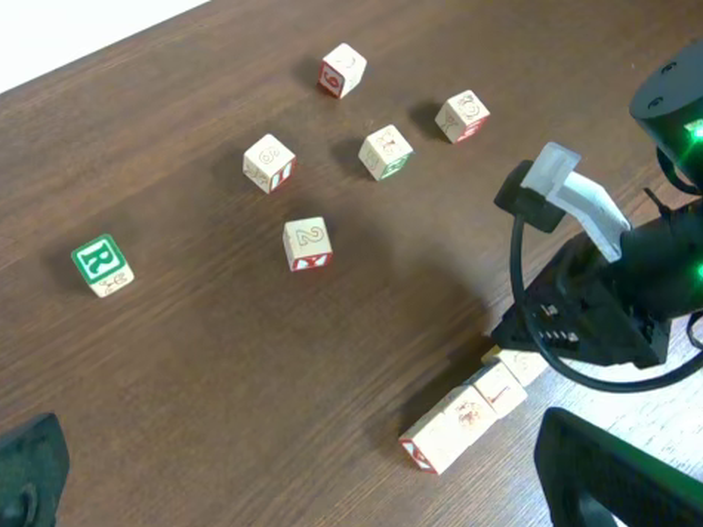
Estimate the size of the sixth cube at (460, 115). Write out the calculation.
Physical size ~ 4.0 cm
Opposite edges: (448, 98), (474, 133)
Apparent size = sqrt((474 - 448)**2 + (133 - 98)**2) = 44 px
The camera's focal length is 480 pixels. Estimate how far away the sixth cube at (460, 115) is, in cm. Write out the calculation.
Distance from the camera = focal length * physical size / apparent size = 480 * 4.0 / 44 = 43.6 cm
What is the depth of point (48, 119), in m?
0.412
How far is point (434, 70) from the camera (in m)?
0.488
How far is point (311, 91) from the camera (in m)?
0.458
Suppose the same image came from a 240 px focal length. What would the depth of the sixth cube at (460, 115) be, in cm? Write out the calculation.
Distance from the camera = focal length * physical size / apparent size = 240 * 4.0 / 44 = 21.8 cm
